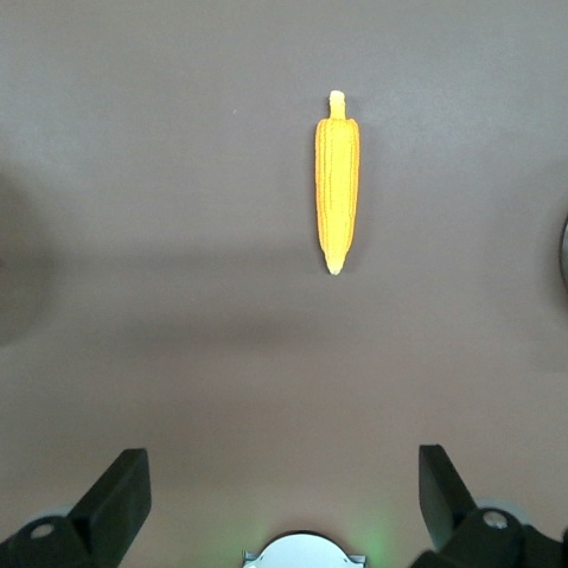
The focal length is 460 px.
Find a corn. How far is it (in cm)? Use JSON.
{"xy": [338, 135], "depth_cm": 49.4}
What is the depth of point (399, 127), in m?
0.536
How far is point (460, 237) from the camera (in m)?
0.562
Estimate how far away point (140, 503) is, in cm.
14.4
